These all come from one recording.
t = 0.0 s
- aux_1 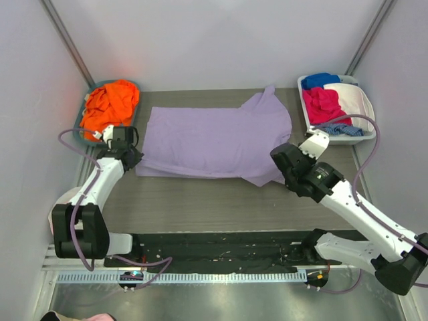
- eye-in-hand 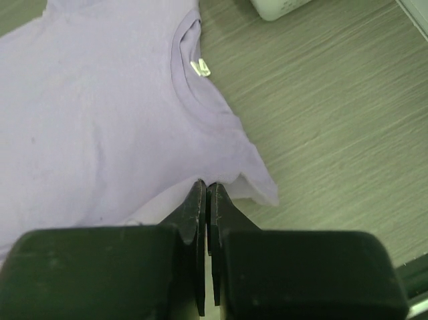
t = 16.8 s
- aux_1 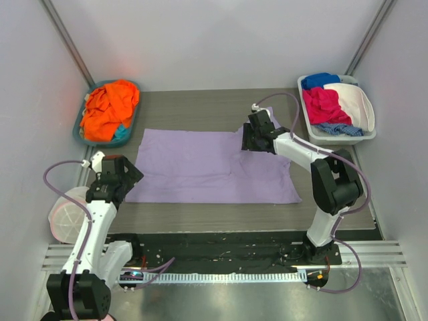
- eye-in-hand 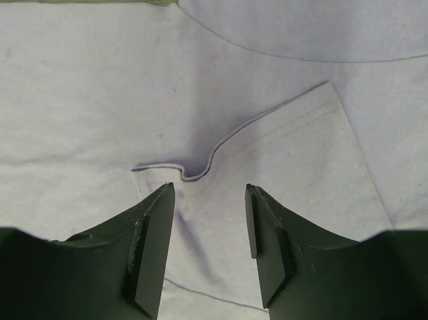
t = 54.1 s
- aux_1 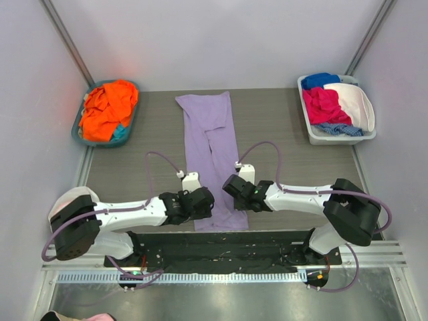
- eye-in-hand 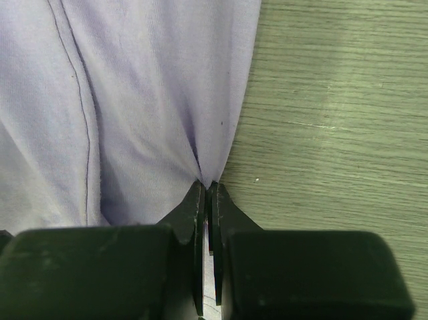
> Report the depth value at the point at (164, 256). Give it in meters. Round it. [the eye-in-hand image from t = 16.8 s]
0.12
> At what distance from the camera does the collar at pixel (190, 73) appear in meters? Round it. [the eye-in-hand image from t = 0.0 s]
0.38
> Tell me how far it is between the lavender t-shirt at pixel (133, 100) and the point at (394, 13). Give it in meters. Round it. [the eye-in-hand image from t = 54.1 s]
0.13
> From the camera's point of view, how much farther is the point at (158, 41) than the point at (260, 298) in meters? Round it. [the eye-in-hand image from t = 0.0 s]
0.36
